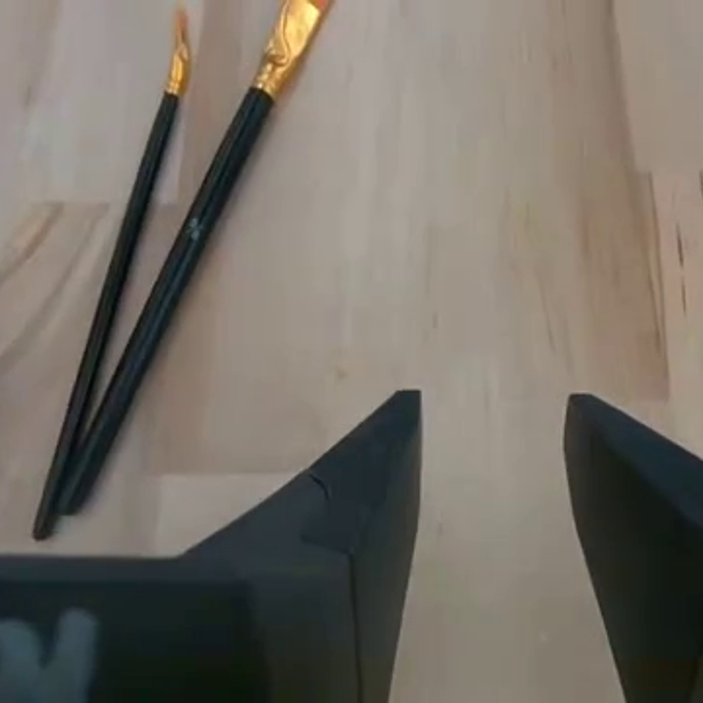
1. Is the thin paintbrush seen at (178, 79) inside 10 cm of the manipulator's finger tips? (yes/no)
no
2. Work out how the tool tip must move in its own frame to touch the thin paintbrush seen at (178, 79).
9.4 cm to the left, 6.7 cm up, 11.9 cm forward
